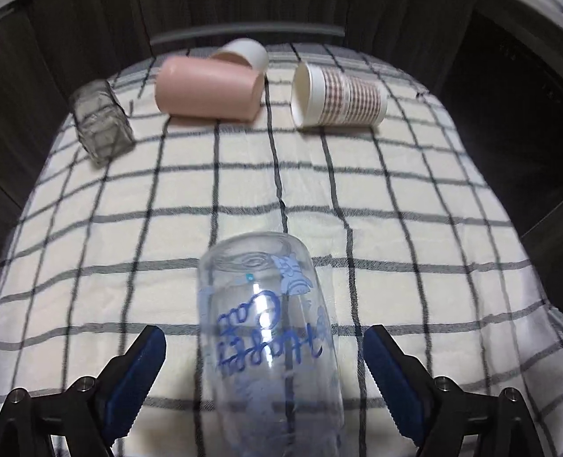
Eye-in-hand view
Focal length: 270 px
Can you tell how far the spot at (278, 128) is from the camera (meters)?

The depth is 0.287 meters.

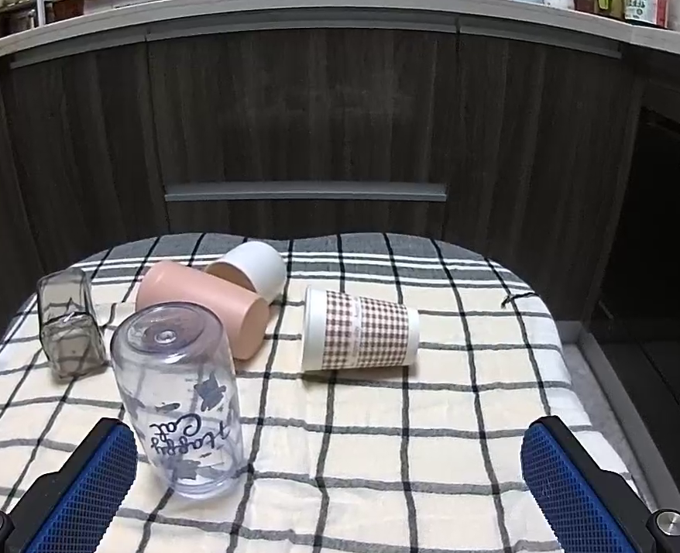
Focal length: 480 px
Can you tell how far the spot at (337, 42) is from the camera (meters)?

The depth is 0.807 meters.

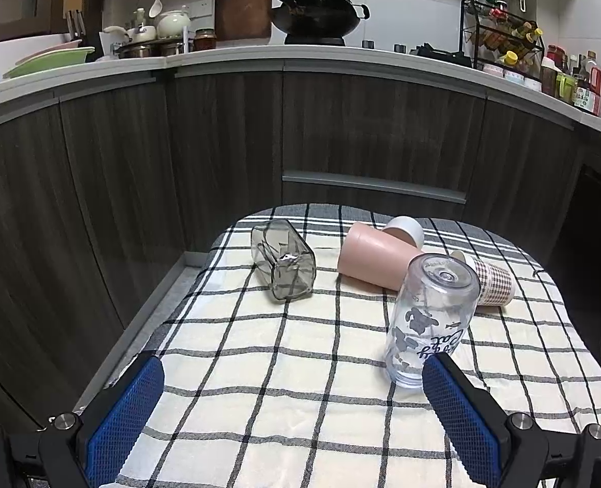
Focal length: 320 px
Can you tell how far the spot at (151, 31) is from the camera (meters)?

The depth is 1.089 meters.

